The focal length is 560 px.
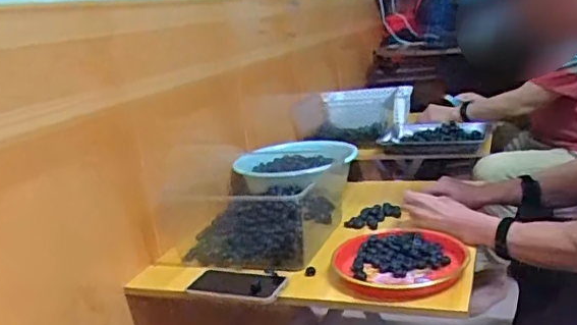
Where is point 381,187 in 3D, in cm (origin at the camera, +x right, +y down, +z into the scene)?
(20.4, 5.6, 124.3)

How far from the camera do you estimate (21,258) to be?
80.8 cm

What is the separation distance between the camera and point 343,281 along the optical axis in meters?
0.864

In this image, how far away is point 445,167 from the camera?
1678 mm

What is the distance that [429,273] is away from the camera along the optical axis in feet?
2.872

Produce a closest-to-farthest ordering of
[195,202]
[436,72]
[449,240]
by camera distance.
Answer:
[449,240], [195,202], [436,72]

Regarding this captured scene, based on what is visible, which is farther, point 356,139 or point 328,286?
point 356,139

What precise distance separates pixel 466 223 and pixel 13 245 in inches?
27.52

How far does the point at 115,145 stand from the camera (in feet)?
3.283

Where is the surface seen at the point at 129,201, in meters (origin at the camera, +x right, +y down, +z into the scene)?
(-0.290, 0.071, 1.033)

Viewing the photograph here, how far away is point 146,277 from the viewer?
100.0cm

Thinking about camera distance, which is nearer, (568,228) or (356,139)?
(568,228)

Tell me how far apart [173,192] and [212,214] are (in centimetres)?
8.9

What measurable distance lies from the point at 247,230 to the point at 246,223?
1.6cm

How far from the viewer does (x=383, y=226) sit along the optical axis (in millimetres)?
1064

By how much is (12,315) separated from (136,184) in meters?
0.320

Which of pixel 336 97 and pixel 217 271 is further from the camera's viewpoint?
pixel 336 97

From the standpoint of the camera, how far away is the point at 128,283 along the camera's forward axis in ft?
3.240

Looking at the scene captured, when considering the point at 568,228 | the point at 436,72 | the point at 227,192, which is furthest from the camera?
the point at 436,72

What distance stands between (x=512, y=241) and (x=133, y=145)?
66.8 centimetres

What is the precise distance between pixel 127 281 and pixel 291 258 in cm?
29.4

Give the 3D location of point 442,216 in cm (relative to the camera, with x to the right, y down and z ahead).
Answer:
(26.3, 9.2, 96.3)

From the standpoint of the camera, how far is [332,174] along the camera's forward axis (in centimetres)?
128.2
